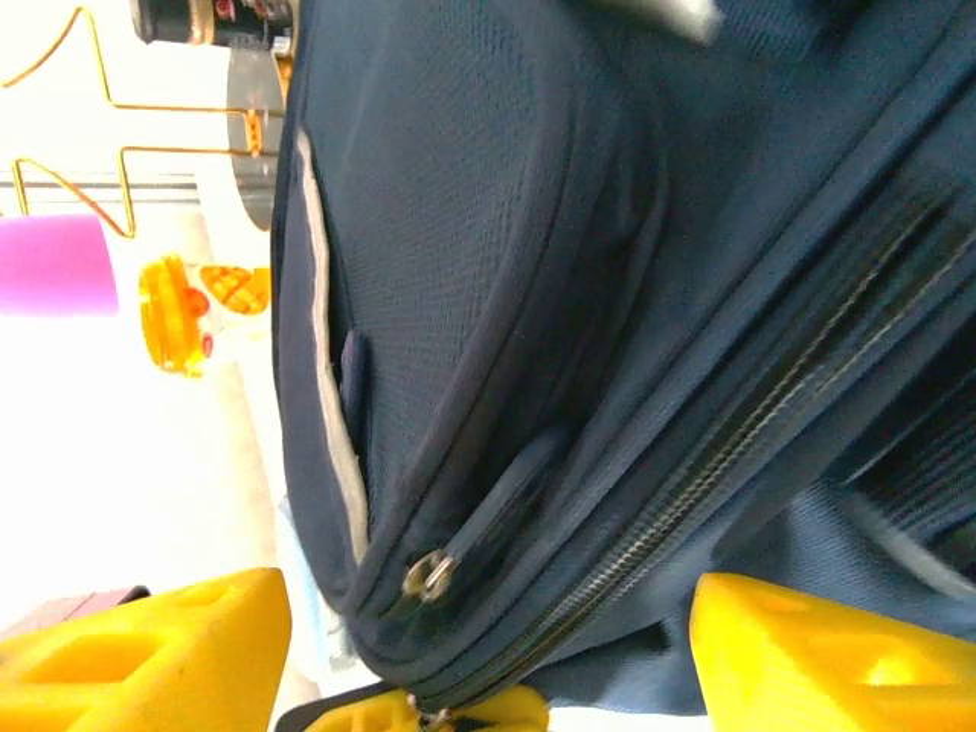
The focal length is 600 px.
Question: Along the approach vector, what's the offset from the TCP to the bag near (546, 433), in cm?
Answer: About 1.5 centimeters

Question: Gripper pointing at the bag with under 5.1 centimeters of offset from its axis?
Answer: Yep

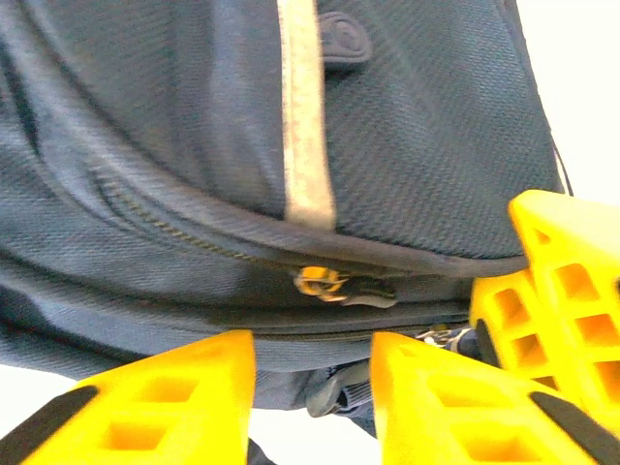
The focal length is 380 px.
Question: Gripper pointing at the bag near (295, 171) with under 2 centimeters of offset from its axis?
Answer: Nope

